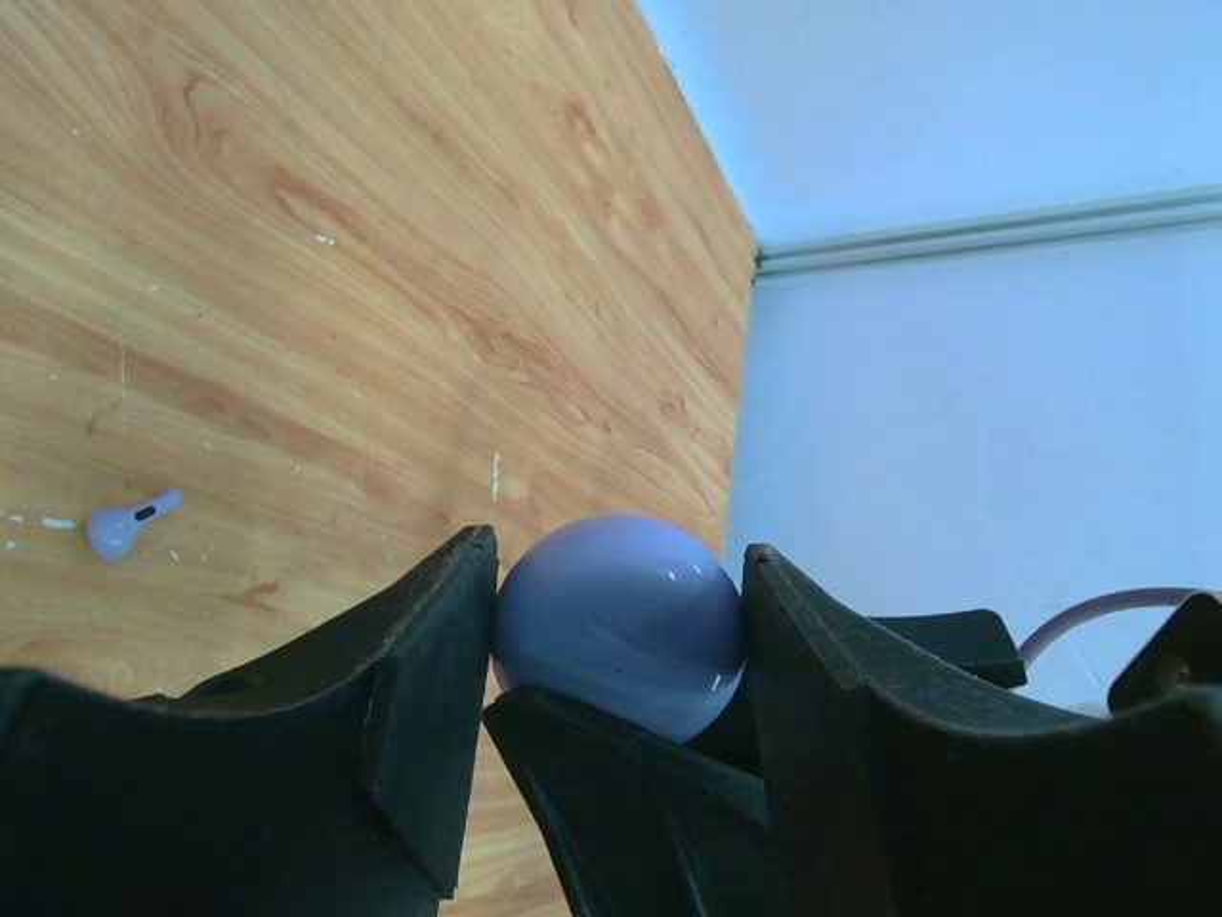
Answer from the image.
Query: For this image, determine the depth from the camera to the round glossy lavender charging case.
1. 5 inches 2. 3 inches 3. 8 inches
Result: 1
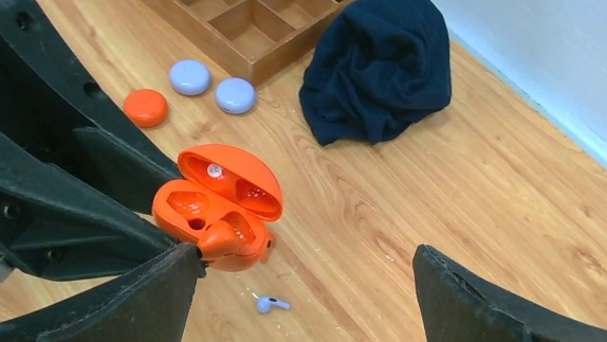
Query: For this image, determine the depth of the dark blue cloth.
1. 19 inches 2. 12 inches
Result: 1
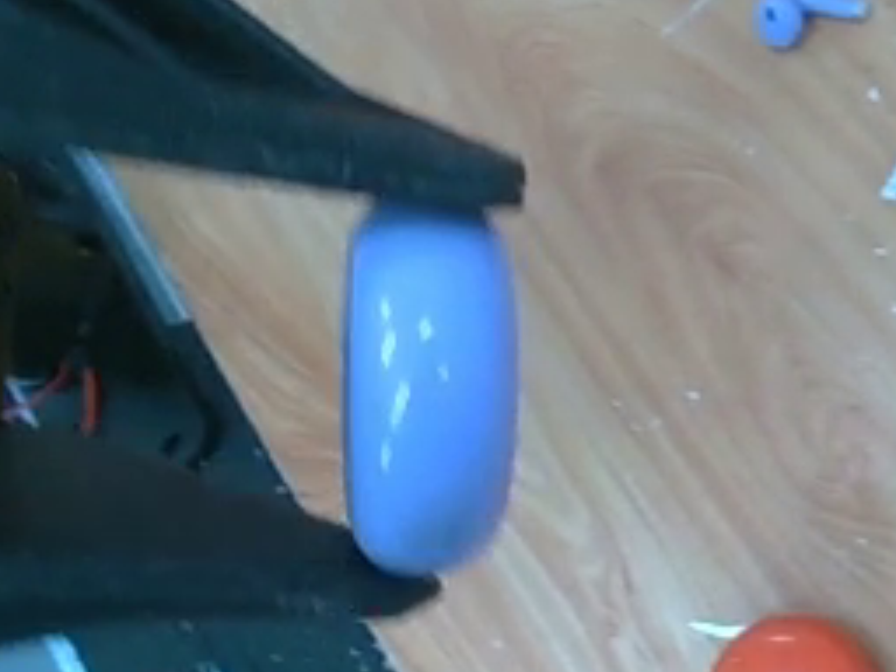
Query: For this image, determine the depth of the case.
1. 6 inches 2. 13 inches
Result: 1
